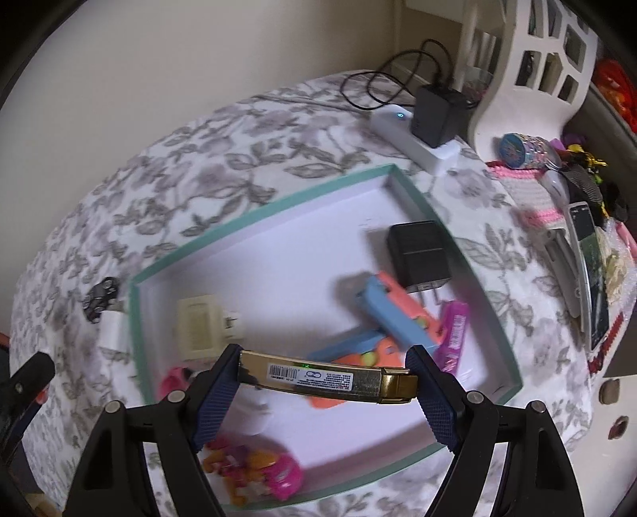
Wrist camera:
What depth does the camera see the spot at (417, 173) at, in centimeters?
I'd estimate 24.1 centimeters.
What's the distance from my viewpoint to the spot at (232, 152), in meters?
Somewhere near 0.280 meters.
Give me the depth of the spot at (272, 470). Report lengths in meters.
0.124 meters or so.
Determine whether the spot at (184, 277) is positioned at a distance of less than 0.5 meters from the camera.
Yep.
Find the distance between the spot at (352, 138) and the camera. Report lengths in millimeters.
Roughly 268 millimeters.
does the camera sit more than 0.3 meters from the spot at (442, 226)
Nope.
